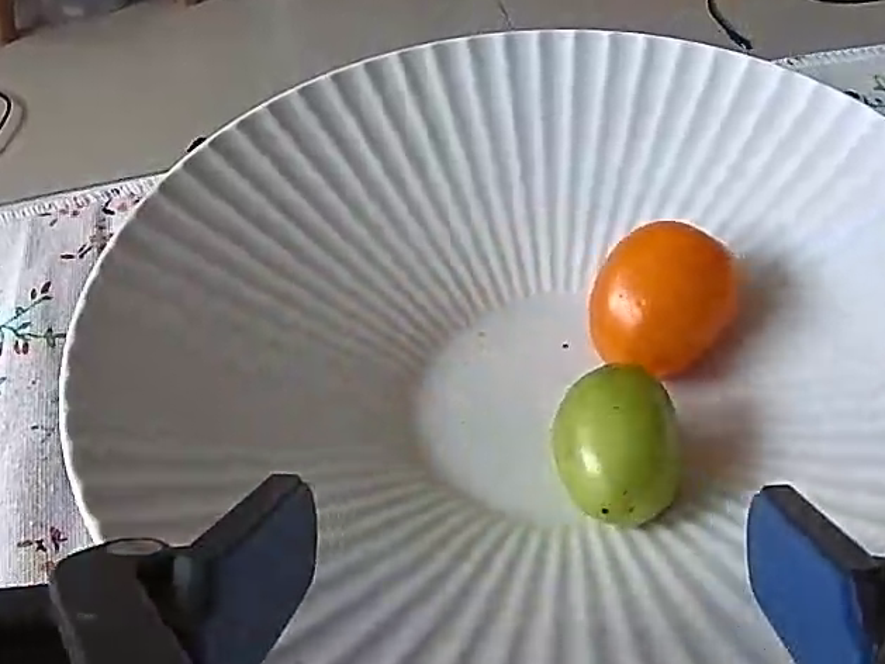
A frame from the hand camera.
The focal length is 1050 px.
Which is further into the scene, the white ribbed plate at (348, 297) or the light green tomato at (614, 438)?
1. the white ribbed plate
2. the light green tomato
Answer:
1. the white ribbed plate
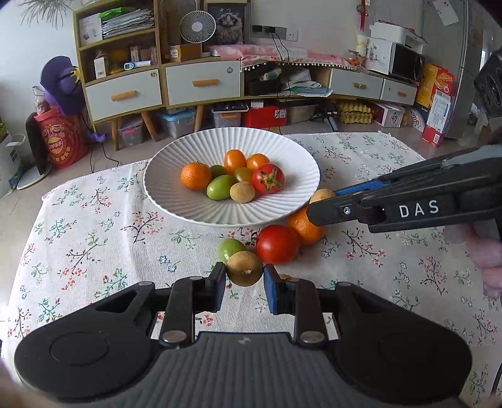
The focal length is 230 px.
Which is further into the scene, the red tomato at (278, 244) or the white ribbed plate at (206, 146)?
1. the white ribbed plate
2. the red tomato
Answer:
1. the white ribbed plate
